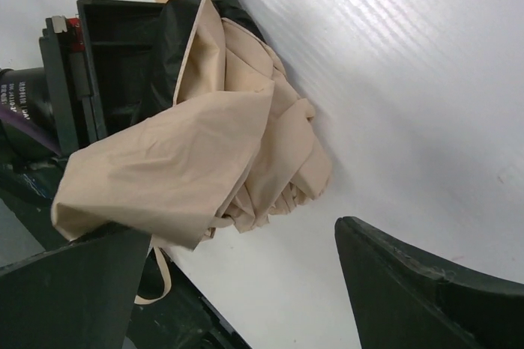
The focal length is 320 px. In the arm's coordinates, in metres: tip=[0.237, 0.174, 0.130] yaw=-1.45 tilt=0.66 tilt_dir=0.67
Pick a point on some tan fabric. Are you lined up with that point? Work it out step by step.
Tan fabric: pixel (222, 162)
Spot straight below the gripper: (270, 188)
Offset right in the image: about -0.005 m
Offset up in the image: about 0.028 m
Image right, in the arm's axes = (cos(yaw), sin(yaw)) = (cos(-1.45), sin(-1.45)) = (0.121, -0.993)
Image up, in the arm's axes = (-sin(yaw), cos(yaw)) = (0.993, 0.121)
Move = offset right * image right + offset up * image up = -0.005 * (0.121, -0.993) + 0.028 * (0.993, 0.121) = (0.027, 0.008) m
Target = tip + move = (0.237, 0.174) + (0.027, 0.008) = (0.264, 0.182) m
Length of the move = sqrt(0.027^2 + 0.008^2) = 0.028 m
Lined up (within 0.02 m)? 0.028 >= 0.02, so no
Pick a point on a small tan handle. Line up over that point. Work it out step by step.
Small tan handle: pixel (169, 284)
Spot straight below the gripper: (270, 188)
Offset right in the image: about -0.134 m
Offset up in the image: about -0.155 m
Image right, in the arm's axes = (cos(yaw), sin(yaw)) = (cos(-1.45), sin(-1.45)) = (0.121, -0.993)
Image up, in the arm's axes = (-sin(yaw), cos(yaw)) = (0.993, 0.121)
Move = offset right * image right + offset up * image up = -0.134 * (0.121, -0.993) + (-0.155) * (0.993, 0.121) = (-0.170, 0.114) m
Target = tip + move = (0.237, 0.174) + (-0.170, 0.114) = (0.067, 0.288) m
Length of the move = sqrt((-0.170)^2 + 0.114^2) = 0.205 m
Lined up to begin with (within 0.02 m)? 0.205 >= 0.02, so no
